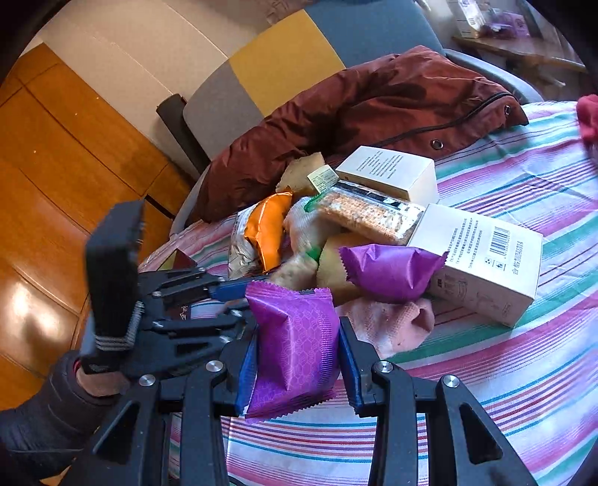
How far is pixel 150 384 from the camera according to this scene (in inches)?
2.40

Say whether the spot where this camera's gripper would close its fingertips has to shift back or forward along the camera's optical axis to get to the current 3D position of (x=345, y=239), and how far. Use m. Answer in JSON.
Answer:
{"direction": "forward", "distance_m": 0.064}

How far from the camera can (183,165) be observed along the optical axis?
4.492ft

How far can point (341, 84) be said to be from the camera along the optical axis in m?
0.263

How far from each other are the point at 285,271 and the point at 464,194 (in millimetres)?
200

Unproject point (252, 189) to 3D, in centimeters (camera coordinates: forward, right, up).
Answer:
(36.6, -7.7, 11.9)

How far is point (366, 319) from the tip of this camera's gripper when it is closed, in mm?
45

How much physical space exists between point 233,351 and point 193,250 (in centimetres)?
44.1

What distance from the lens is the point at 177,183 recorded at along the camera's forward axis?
1.352m

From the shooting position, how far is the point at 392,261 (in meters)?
0.122

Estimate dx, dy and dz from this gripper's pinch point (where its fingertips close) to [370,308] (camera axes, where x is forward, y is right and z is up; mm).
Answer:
(17, 47, 5)

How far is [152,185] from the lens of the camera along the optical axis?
118.4 cm

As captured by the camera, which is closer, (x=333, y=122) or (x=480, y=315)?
(x=480, y=315)

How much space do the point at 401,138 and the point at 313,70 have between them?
25.12 inches

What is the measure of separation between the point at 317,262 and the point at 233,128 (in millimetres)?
912

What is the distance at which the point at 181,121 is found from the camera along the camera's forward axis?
3.091ft

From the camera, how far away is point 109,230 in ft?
0.314

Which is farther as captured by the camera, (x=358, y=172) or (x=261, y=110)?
(x=261, y=110)

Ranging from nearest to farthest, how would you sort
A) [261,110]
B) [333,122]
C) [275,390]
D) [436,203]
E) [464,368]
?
[275,390] → [464,368] → [436,203] → [333,122] → [261,110]

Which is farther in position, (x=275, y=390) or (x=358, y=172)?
(x=358, y=172)

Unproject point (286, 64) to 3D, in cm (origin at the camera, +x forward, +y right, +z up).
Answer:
(60.5, -4.1, 71.1)

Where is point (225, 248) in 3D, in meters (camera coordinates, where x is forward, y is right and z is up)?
(0.385, -0.126, 0.021)

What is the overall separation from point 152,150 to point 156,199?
387 mm

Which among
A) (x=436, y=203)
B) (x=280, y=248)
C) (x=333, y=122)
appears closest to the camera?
(x=436, y=203)

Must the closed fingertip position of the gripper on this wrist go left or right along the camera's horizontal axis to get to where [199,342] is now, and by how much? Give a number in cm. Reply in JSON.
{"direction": "left", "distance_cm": 6.7}

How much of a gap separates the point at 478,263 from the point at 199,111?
1.146 metres

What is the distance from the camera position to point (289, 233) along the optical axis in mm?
268
